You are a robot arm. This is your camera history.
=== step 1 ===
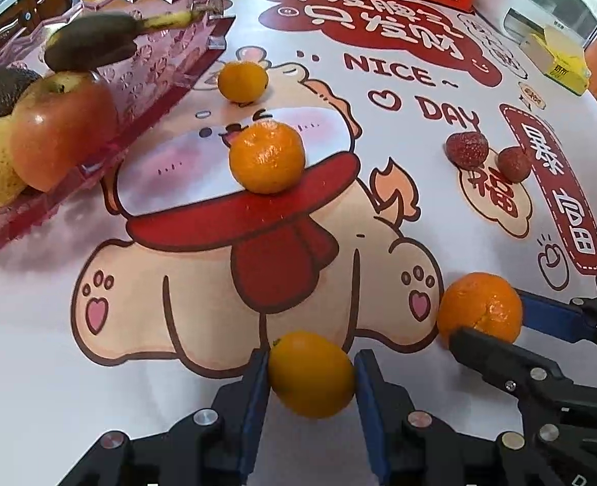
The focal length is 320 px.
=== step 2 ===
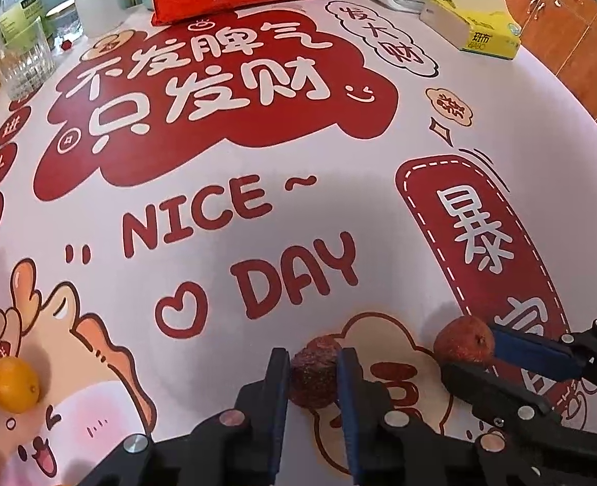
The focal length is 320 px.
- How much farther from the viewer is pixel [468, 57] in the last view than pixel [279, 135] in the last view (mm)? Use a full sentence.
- The distance from the camera to pixel [468, 57] in the last view exceeds that to pixel [279, 135] in the last view by 115 millimetres.
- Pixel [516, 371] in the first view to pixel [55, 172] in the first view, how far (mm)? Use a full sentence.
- Taking depth into account, pixel [516, 371] in the first view and pixel [55, 172] in the first view are 225 millimetres apart.
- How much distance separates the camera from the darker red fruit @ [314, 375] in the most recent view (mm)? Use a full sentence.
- The scene depth at the darker red fruit @ [314, 375] in the most recent view is 122 millimetres.
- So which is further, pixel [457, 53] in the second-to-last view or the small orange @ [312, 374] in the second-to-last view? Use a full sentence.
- Depth comparison of pixel [457, 53] in the second-to-last view and the small orange @ [312, 374] in the second-to-last view: the farther is pixel [457, 53] in the second-to-last view.
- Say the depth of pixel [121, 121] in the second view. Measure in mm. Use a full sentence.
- The z-distance from the camera to pixel [121, 121] in the second view is 216 millimetres.
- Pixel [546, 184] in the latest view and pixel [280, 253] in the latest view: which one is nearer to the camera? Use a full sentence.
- Looking at pixel [546, 184] in the latest view and pixel [280, 253] in the latest view, the camera sits closer to pixel [280, 253] in the latest view.
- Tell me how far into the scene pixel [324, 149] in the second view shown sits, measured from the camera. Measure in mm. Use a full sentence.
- The image puts pixel [324, 149] in the second view shown at a depth of 212 millimetres.
